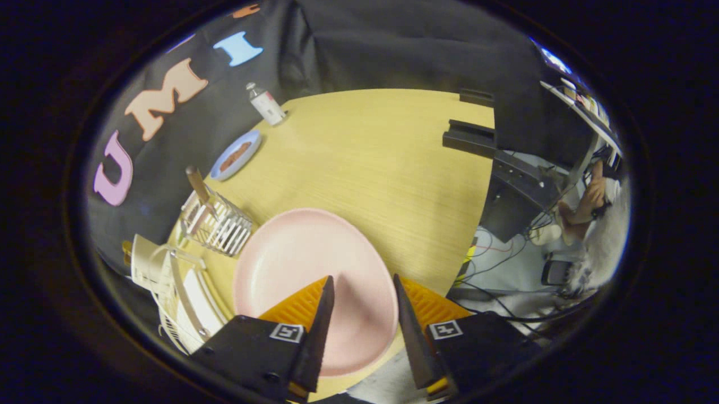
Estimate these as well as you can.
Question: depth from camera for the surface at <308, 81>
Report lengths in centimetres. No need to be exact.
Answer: 76cm

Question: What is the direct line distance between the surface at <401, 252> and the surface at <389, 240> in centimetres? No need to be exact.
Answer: 2cm

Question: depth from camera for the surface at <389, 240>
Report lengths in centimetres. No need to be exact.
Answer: 18cm

